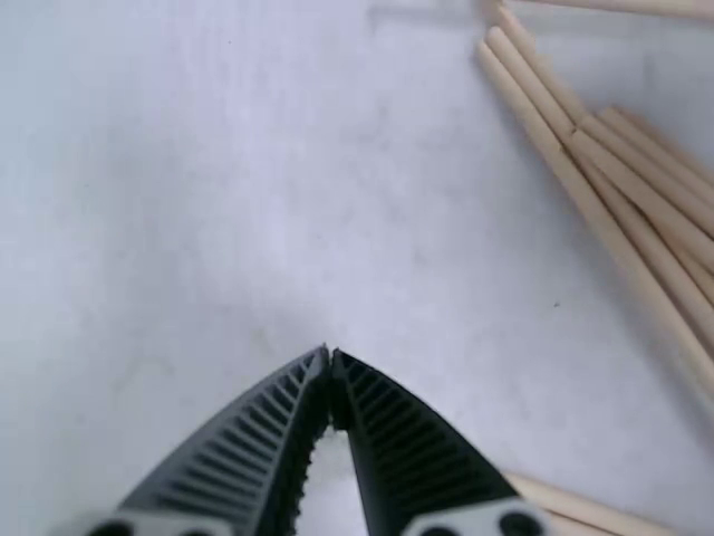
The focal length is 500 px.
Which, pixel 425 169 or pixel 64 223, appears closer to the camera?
pixel 425 169

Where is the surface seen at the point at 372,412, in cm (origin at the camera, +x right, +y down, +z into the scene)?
(0.3, 3.0, 10.5)

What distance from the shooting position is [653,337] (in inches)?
5.59

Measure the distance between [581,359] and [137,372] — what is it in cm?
14.2

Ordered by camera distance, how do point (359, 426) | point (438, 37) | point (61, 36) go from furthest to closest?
point (61, 36) > point (438, 37) > point (359, 426)

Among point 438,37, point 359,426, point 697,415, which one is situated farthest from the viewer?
point 438,37

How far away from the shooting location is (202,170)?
17.3cm

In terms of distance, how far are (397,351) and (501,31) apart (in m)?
0.102

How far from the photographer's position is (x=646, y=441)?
0.459 feet

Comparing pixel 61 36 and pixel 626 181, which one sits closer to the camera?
pixel 626 181

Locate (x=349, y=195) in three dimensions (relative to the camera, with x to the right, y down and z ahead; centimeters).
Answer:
(-0.2, -2.4, 16.1)

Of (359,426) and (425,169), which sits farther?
(425,169)

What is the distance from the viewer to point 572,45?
0.152 metres

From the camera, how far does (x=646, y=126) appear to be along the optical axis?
14.3cm

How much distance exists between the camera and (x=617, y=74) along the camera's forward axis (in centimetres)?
14.9

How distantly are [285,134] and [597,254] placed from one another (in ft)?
0.343

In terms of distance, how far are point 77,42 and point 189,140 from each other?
0.216 feet

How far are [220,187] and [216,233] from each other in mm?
16

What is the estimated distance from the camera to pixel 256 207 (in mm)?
167

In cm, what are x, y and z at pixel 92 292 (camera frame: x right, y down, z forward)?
(-9.5, 0.8, 18.1)

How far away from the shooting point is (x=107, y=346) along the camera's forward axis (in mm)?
176

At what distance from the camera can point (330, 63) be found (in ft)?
0.556

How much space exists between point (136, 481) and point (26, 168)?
4.88 inches
